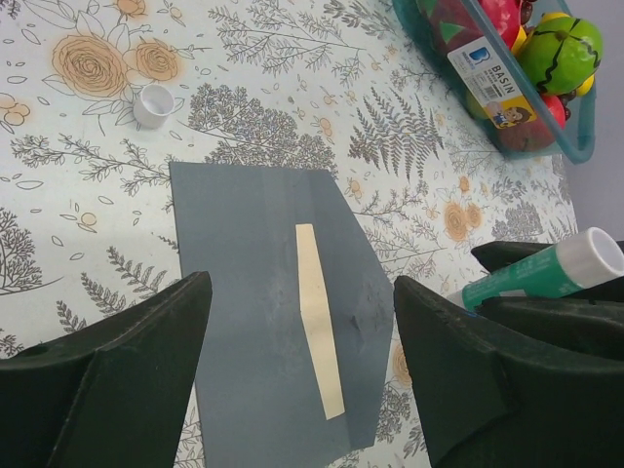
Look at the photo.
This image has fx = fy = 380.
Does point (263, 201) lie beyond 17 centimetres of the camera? yes
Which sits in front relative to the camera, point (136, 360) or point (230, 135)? point (136, 360)
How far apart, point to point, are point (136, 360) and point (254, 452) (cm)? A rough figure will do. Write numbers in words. nineteen centimetres
